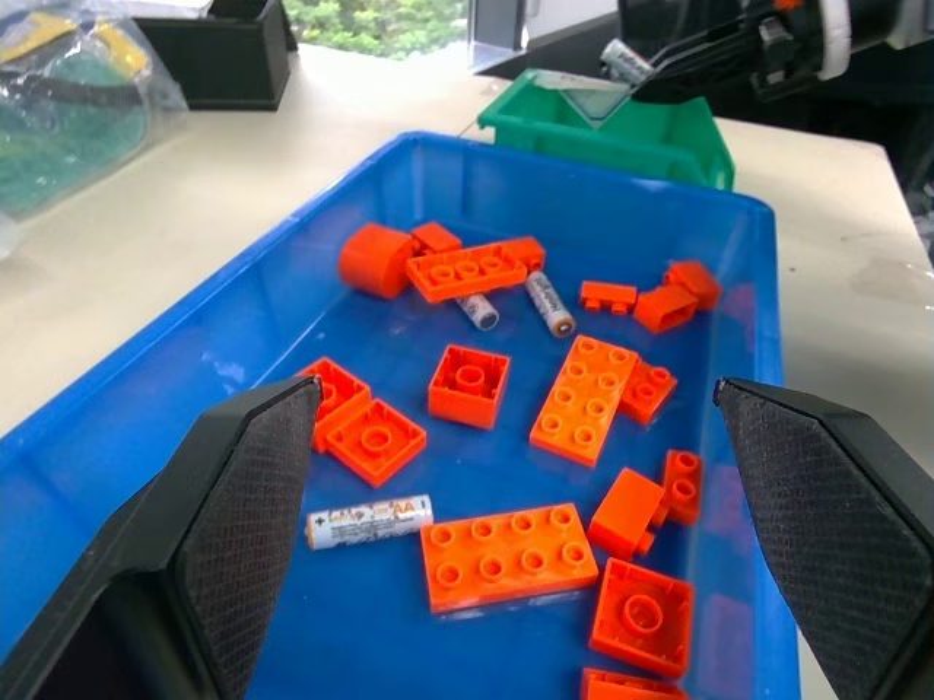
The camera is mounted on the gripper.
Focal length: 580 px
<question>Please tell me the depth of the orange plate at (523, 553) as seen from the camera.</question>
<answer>19.8 centimetres</answer>
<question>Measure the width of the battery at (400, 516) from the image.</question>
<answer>1.4 centimetres</answer>
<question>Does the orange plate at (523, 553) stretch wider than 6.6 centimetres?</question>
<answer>No</answer>
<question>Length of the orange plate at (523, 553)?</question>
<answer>5.6 centimetres</answer>
